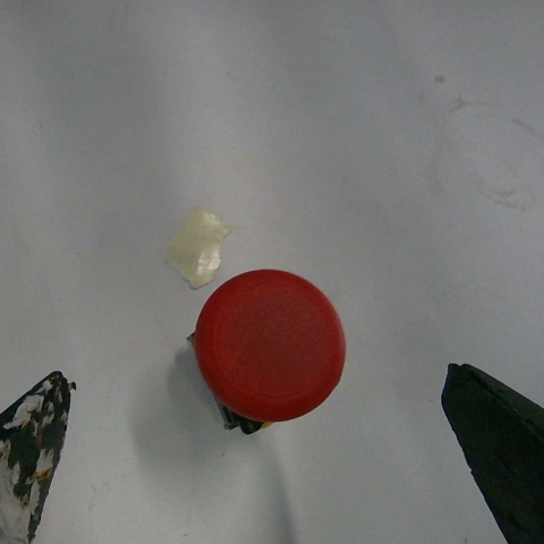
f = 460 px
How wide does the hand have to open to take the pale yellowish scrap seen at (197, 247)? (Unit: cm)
The pale yellowish scrap seen at (197, 247): about 2.2 cm.
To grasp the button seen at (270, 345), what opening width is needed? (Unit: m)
About 0.036 m.
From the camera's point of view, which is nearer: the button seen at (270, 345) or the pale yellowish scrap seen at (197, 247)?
The button is in front.
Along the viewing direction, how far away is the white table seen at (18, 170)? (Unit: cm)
Roughly 19.4 cm from the viewpoint.
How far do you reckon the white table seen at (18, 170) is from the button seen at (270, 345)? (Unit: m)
Roughly 0.145 m.
